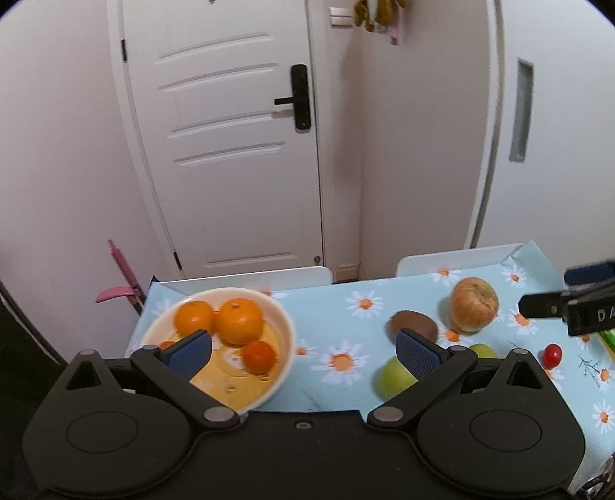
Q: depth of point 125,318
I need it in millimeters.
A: 959 mm
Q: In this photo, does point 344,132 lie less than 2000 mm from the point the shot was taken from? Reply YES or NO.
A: YES
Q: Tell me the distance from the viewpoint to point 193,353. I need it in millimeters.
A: 119 mm
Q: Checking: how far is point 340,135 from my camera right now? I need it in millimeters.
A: 1104 mm
